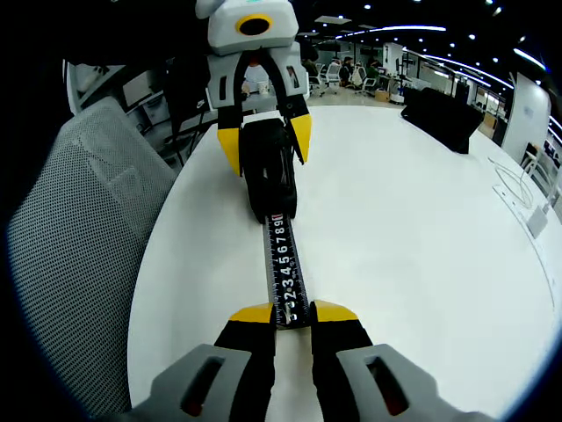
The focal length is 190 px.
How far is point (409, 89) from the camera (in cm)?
315.3
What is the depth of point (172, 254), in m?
0.17
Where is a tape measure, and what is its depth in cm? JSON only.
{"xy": [291, 305], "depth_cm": 11.5}
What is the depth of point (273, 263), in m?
0.14
